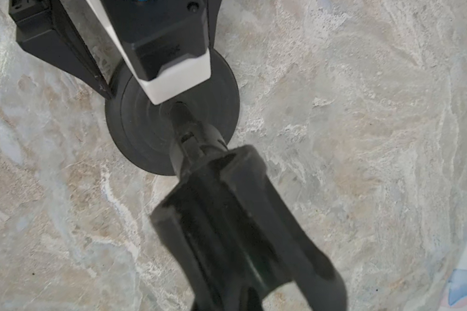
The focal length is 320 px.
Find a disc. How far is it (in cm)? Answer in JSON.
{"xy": [137, 120], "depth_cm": 26.1}
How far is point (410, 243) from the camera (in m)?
0.448
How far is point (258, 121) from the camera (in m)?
0.318
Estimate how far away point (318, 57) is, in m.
0.323
